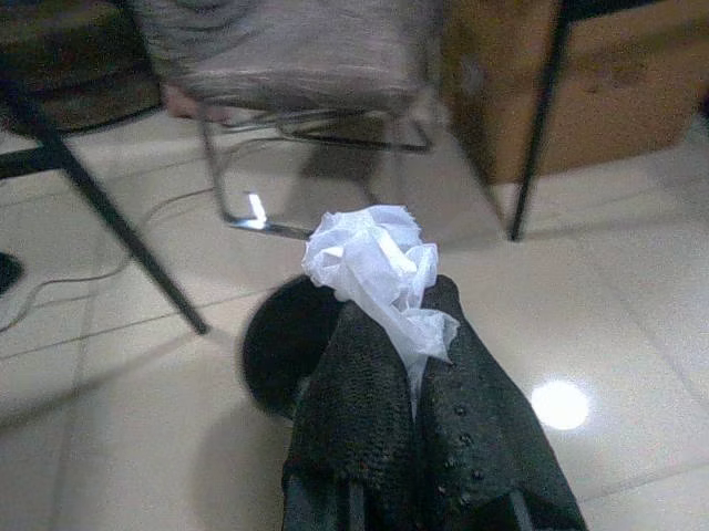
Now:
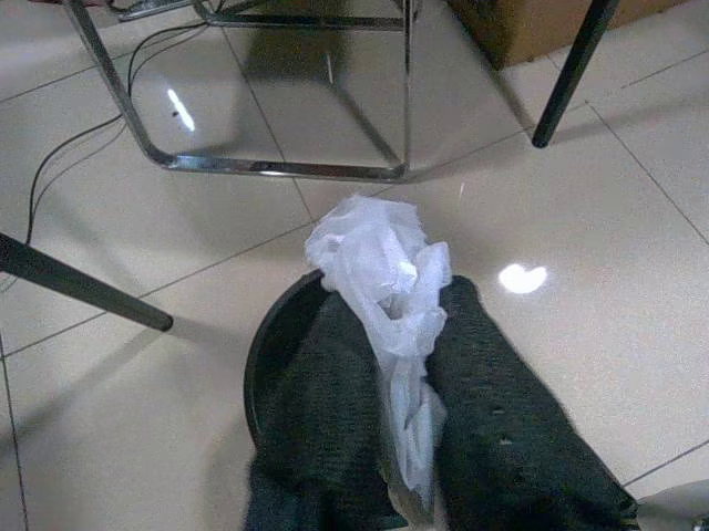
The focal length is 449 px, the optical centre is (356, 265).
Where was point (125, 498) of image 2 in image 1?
[139, 451]
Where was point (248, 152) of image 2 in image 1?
[292, 222]
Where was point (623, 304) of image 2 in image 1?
[563, 365]
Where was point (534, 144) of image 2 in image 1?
[511, 240]
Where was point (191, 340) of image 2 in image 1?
[218, 344]
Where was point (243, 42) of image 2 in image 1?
[305, 152]
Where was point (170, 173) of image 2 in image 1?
[234, 230]
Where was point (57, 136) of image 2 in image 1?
[164, 198]
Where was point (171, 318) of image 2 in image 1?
[208, 326]
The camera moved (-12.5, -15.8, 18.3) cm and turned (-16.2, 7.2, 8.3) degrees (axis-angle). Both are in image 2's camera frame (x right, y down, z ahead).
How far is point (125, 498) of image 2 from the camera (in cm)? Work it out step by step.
Same point in image 1: (139, 451)
Lens distortion: small
Corrected for the turn = (139, 451) rotated by (16.2, -7.2, -8.3) degrees = (107, 354)
Shift in y = 354 − 498 = -144 px
Pixels from centre = 354 − 265 = 89 px
Depth = (focal length × move down − pixels from centre × move ahead) / shift = (449 × (-15.8) − 89 × 18.3) / (-144) = (-7094.2 − 1628.7) / (-144) = -8722.9 / (-144) = 60.6 cm
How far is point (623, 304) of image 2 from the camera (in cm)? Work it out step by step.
Same point in image 1: (563, 365)
Lens distortion: small
Corrected for the turn = (563, 365) rotated by (16.2, -7.2, -8.3) degrees = (498, 210)
Shift in x = 498 − 623 = -125 px
Pixels from centre = 498 − 356 = 142 px
Depth = (focal length × move right − pixels from centre × move ahead) / shift = (449 × (-12.5) − 142 × 18.3) / (-125) = (-5612.5 − 2598.6) / (-125) = -8211.1 / (-125) = 65.7 cm
